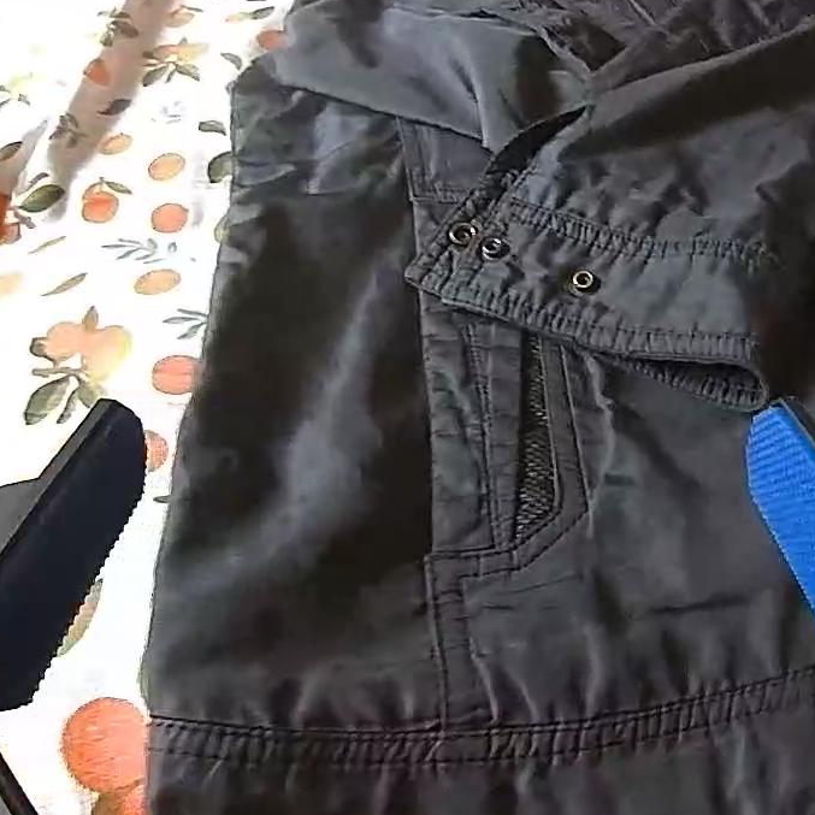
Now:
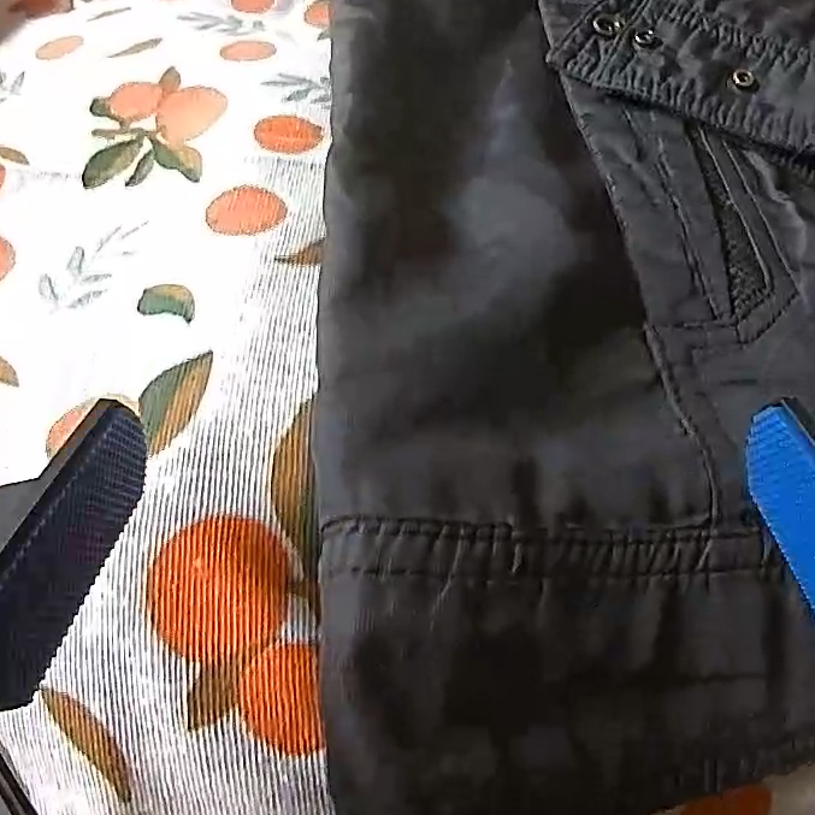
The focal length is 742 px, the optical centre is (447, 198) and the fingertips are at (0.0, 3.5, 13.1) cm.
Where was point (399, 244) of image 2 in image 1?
[224, 498]
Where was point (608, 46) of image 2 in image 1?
[461, 257]
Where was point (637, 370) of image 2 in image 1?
[410, 598]
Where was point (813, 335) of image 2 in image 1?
[589, 554]
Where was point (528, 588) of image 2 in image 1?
[277, 770]
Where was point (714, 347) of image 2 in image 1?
[484, 574]
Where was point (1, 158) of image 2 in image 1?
out of view
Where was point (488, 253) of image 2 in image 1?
[289, 508]
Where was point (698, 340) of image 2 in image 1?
[471, 568]
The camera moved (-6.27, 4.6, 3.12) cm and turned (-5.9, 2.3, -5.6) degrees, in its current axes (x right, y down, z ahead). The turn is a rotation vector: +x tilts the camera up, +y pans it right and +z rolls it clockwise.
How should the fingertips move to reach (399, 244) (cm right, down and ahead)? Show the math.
In image 1: (224, 498)
Lens distortion: too large to triangulate
Depth by eye ≈ 14.6 cm
Right of the camera = (x − centre x) × depth ÷ focal length = (399 − 447) × 14.6 ÷ 742 = -0.9 cm
Down from the camera = (y − centre y) × depth ÷ focal length = (244 − 198) × 14.6 ÷ 742 = 0.9 cm
Offset = (right, down, depth) − fingertips = (-0.9, 0.9, 14.6) − (0.0, 3.5, 13.1) = (-0.9, -2.6, 1.5) cm
Is that point where the fingertips would close? no
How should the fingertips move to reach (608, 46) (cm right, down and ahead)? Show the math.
In image 1: (461, 257)
Lens distortion: small
Corrected for the turn = (461, 257) rotated by (5.9, -2.3, 5.6) degrees = (429, 180)
Disparity in x = 429 − 608 = -179 px
Pixels from centre = 429 − 447 = -18 px
Depth = (focal length × move right − pixels from centre × move ahead) ÷ disparity = (742 × (-6.27) − (-18) × 3.12) ÷ (-179) = (-4652.34 − (-56.16)) ÷ (-179) = -4596.18 ÷ (-179) = 25.7 cm
Right of the camera ≈ 5.7 cm
Down from the camera ≈ -5.4 cm
Offset = (right, down, depth) − fingertips = (5.7, -5.4, 25.7) − (0.0, 3.5, 13.1) = (5.7, -8.9, 12.6) cm
Is that point where the fingertips would close? no
